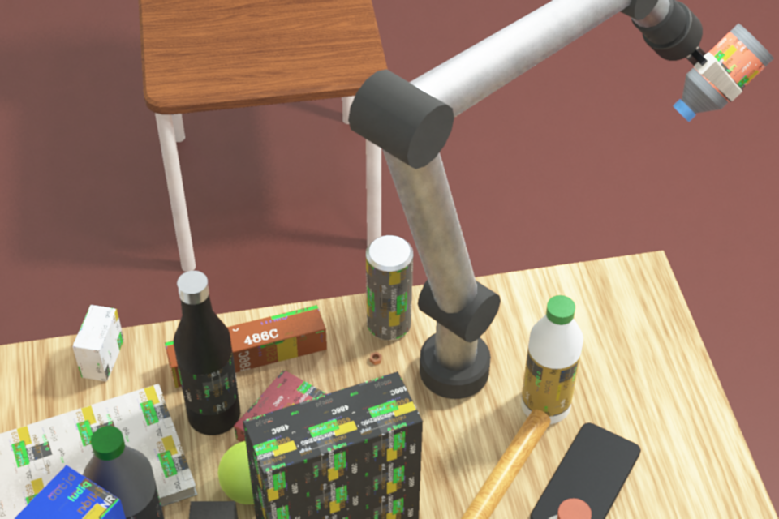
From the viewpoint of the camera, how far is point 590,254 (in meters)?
2.763

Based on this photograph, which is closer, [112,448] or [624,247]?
[112,448]

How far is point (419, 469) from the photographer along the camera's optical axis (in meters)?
1.329

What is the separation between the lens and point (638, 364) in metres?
1.572

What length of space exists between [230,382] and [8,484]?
259 millimetres

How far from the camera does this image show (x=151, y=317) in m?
2.650

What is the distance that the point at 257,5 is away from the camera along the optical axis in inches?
100.75

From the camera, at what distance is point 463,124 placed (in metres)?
3.013

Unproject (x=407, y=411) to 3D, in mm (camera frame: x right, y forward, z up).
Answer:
(17, 1274, -144)

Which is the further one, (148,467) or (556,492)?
(556,492)

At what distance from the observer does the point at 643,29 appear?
5.206 ft

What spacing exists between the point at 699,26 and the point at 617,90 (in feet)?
4.847

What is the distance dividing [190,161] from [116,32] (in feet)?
1.598

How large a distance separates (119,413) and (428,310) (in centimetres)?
36.3

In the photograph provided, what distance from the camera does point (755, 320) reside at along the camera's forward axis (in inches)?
104.39

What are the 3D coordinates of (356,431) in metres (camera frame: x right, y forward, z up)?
(-0.031, 1.258, -0.161)

